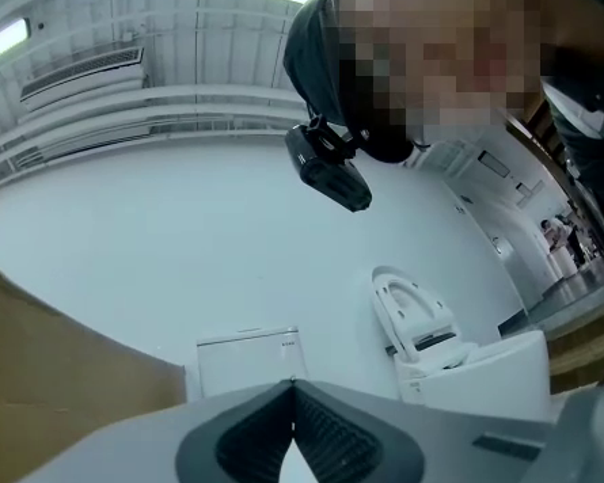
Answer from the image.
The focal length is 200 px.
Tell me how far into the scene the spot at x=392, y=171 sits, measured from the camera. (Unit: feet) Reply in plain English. It's 7.6ft away.
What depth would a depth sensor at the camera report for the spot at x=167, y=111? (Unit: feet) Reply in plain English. Estimated at 4.5ft.
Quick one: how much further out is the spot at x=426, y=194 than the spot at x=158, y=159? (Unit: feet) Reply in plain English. 2.6ft behind.
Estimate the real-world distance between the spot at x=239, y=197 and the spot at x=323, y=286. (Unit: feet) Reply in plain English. Approximately 2.7ft.
